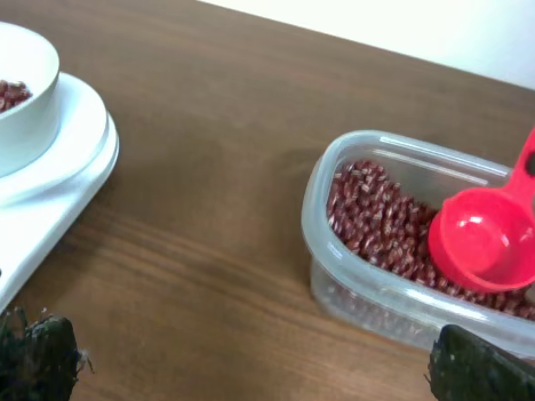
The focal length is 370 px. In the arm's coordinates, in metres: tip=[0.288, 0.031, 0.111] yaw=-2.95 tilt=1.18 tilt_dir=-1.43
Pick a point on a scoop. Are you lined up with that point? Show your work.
Scoop: at (487, 245)
Going straight down, the gripper lands: below the picture
Offset right in the picture ~ 0.145 m
Offset up in the picture ~ 0.095 m
Picture right, in the arm's axes = (cos(yaw), sin(yaw)) = (cos(-2.95), sin(-2.95)) = (-0.982, -0.190)
Picture up, in the arm's axes = (-sin(yaw), cos(yaw)) = (0.190, -0.982)
Move = offset right * picture right + offset up * picture up = 0.145 * (-0.982, -0.190) + 0.095 * (0.190, -0.982) = (-0.124, -0.121) m
New position = tip + move = (0.288, 0.031) + (-0.124, -0.121) = (0.164, -0.090) m
Distance to move = sqrt((-0.124)**2 + (-0.121)**2) = 0.173 m
Lined up (within 0.02 m)? 0.173 >= 0.02, so no
